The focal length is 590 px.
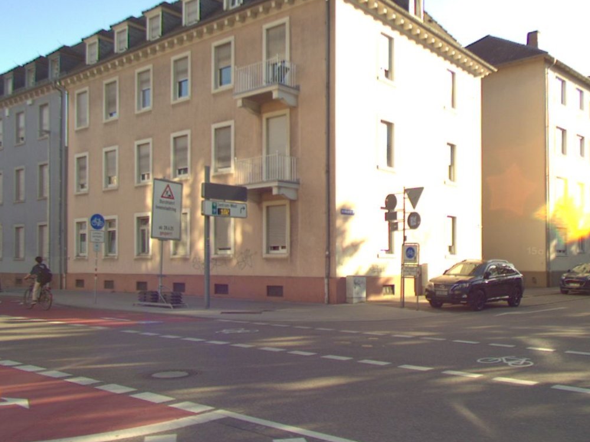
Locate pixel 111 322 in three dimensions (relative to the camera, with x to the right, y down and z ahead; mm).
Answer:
(-4630, 2513, 15197)

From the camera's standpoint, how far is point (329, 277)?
20677mm

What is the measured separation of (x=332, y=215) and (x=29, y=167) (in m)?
22.8

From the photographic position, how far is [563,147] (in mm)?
35616

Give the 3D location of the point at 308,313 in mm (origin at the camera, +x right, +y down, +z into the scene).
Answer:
(441, 2727, 17634)

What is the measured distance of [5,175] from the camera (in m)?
37.9

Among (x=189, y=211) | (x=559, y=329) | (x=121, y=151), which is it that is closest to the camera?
(x=559, y=329)

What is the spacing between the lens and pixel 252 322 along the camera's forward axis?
1527 centimetres

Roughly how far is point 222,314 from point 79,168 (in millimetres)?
18400

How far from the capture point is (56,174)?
33750 mm

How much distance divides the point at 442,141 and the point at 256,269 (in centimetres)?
1065

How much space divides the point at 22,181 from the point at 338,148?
24008 mm

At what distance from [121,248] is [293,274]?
11322 mm

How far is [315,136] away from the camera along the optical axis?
70.2 ft

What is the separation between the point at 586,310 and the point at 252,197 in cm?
1249

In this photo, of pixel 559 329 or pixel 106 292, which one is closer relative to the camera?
pixel 559 329

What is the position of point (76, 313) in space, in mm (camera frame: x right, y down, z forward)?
(-6620, 2769, 18285)

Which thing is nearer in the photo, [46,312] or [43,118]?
[46,312]

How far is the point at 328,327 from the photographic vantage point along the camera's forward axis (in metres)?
13.6

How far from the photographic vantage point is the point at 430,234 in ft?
84.6

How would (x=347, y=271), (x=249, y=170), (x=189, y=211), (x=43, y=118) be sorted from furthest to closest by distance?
(x=43, y=118) → (x=189, y=211) → (x=249, y=170) → (x=347, y=271)

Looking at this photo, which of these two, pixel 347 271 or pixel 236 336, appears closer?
pixel 236 336

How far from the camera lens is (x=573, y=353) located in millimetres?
9182
